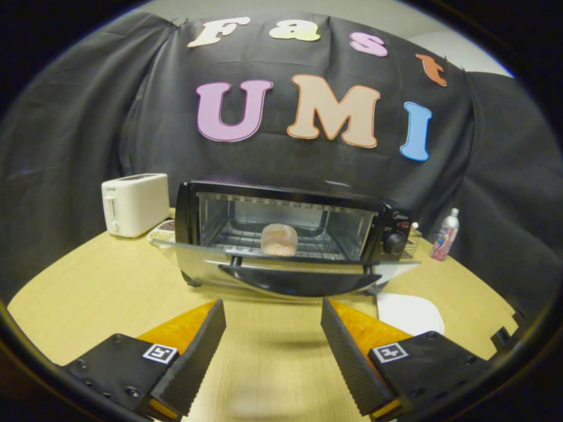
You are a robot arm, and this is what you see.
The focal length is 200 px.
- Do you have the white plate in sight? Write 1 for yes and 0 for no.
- 1
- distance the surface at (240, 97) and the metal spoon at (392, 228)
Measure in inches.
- metal spoon not visible
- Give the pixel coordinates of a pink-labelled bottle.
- (445, 235)
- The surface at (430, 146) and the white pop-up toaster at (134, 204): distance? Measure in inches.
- approximately 43.3 inches
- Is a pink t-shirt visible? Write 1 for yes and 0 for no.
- 0
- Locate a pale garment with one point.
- pale garment not found
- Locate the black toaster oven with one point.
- (287, 237)
